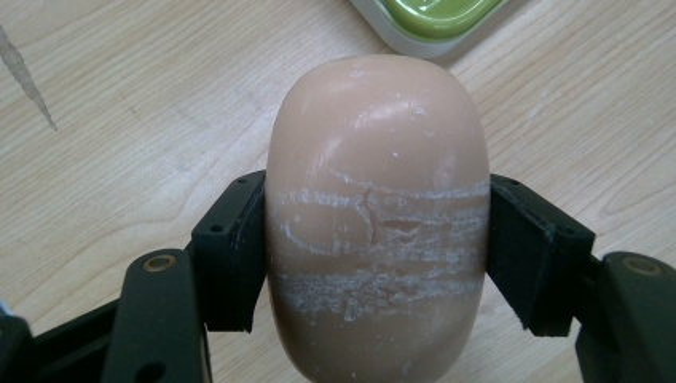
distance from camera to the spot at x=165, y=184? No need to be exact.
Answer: It's about 16 cm away.
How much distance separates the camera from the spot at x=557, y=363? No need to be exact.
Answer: Depth: 17 cm.
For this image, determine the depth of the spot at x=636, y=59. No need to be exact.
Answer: Around 16 cm.
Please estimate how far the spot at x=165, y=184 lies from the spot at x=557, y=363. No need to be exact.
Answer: They're about 21 cm apart.
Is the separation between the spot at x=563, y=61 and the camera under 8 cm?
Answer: no
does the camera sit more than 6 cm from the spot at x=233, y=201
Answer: yes
